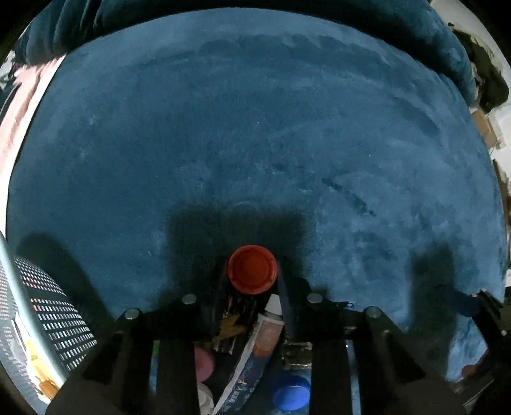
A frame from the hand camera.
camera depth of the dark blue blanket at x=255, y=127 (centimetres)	14.5
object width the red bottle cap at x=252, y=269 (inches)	1.2
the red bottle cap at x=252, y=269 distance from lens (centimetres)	11.4
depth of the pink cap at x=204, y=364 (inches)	3.7
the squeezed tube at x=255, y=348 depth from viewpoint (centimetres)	10.0
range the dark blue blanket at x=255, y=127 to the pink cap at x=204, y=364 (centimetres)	17.4
